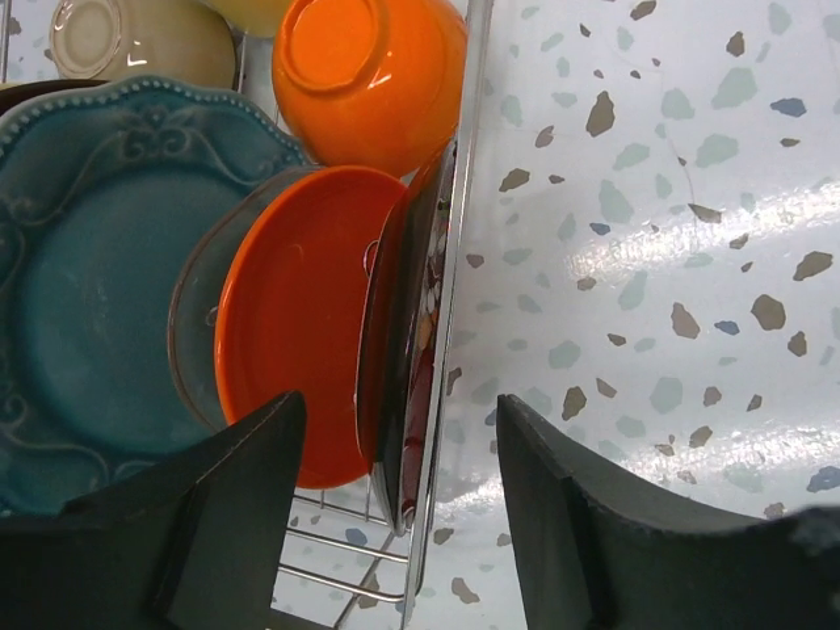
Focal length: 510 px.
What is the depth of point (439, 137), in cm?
27.4
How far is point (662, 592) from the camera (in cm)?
5.4
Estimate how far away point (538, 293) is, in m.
0.298
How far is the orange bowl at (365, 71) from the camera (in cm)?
26.2
